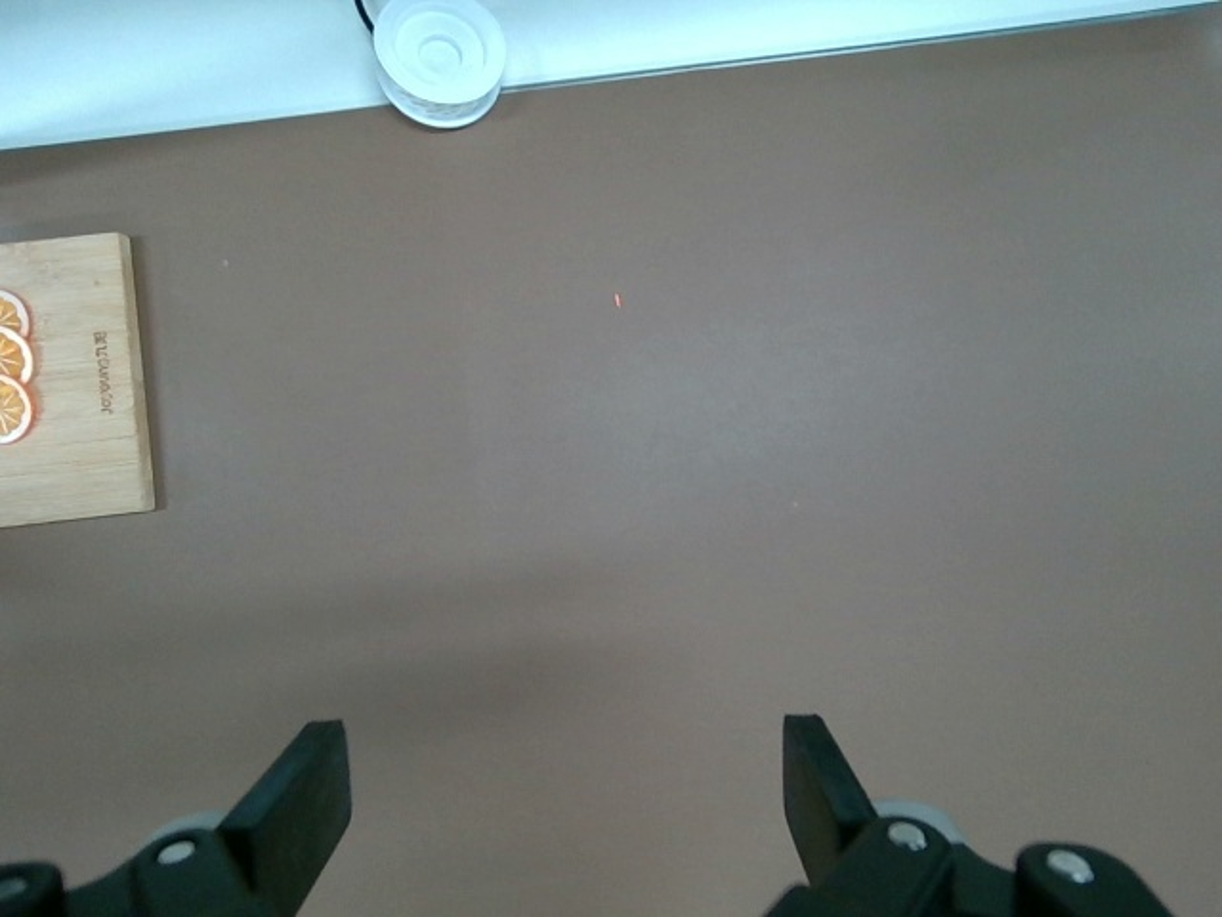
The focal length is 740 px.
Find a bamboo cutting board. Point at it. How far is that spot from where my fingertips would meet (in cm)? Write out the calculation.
Where the fingertips would meet: at (567, 730), depth ≈ 16.4 cm
Bamboo cutting board: at (79, 467), depth ≈ 61.8 cm
Ahead = object depth - fingertip depth = 61.8 - 16.4 = 45.4 cm
Right of the fingertips ≈ -44.2 cm
Down from the fingertips ≈ -5.5 cm
Distance = √(ahead² + right² + down²) = √(45.4² + (-44.2)² + (-5.5)²) = 63.6 cm
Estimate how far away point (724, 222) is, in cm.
63.9
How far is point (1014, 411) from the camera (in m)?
0.63
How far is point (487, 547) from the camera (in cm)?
63.2
